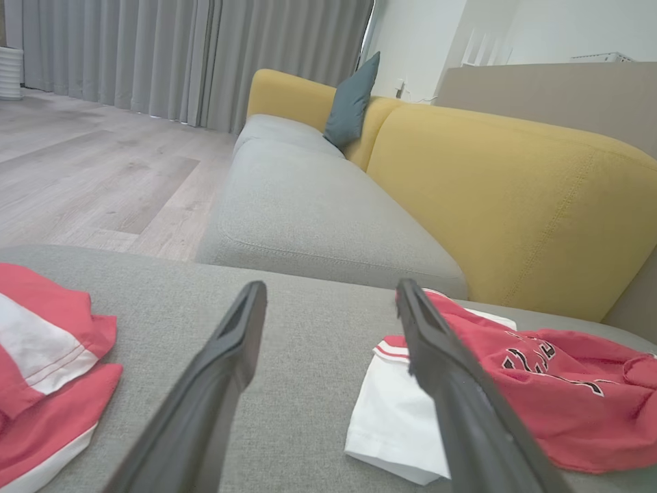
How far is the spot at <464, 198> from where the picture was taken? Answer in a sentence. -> Measured from the camera, the spot at <464, 198> is 86 cm away.
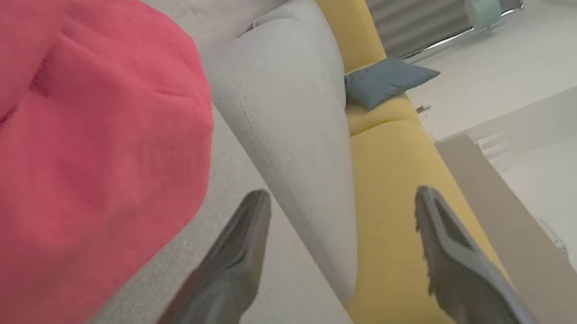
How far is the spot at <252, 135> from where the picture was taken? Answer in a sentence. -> Measured from the camera, the spot at <252, 135> is 65 cm away.
